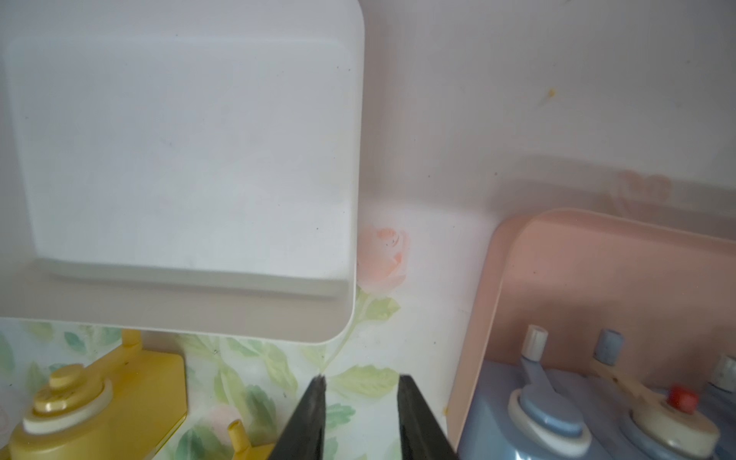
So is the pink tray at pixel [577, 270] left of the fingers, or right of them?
Right
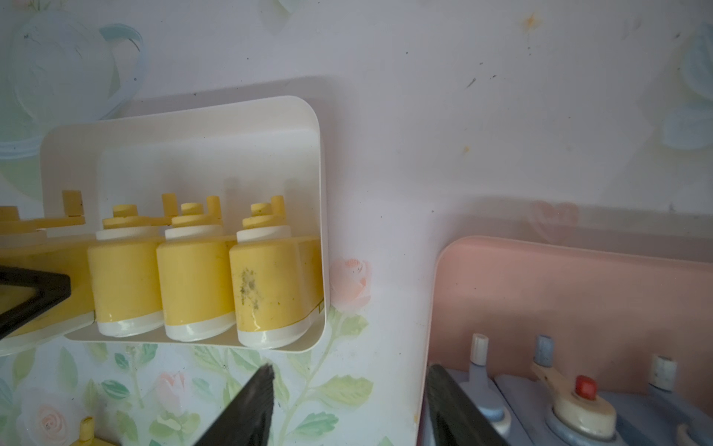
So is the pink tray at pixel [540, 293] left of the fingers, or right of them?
Right
